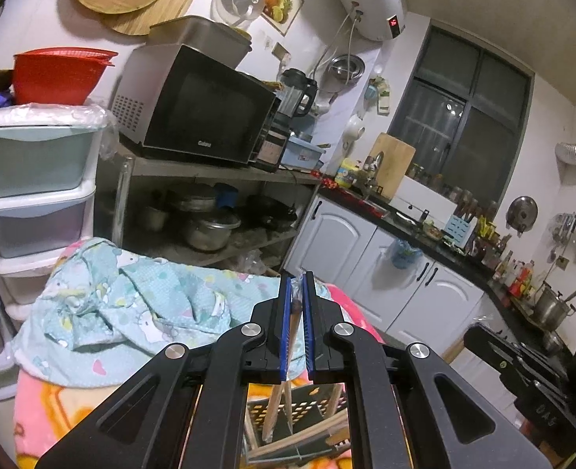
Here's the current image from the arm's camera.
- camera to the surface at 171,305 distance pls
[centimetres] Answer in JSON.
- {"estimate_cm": 38.5}
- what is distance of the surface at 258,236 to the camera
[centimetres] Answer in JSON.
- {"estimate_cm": 124.2}
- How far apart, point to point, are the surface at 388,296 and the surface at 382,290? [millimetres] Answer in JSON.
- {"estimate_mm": 56}
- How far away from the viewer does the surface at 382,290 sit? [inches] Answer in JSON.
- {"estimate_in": 54.7}
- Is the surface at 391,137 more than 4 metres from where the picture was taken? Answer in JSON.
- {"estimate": false}
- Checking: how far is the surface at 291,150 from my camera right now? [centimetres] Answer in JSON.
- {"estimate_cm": 111.9}
